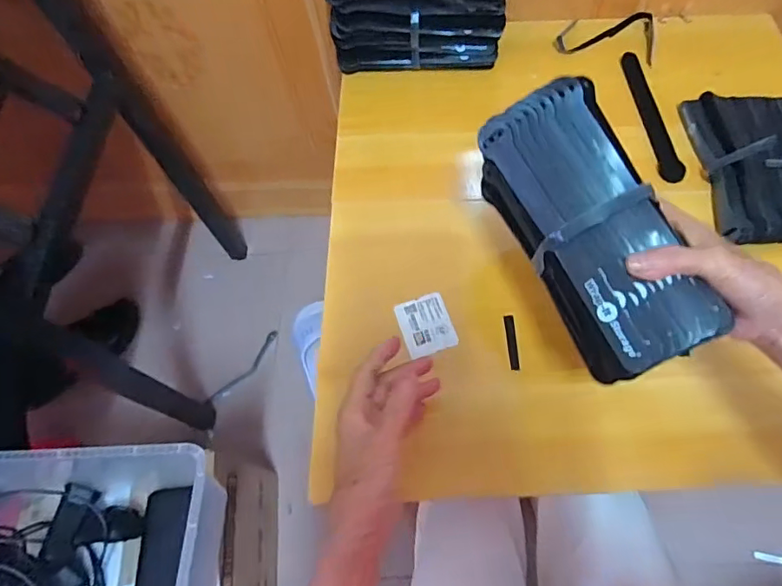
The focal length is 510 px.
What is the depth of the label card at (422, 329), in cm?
50.2
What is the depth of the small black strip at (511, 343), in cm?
49.2
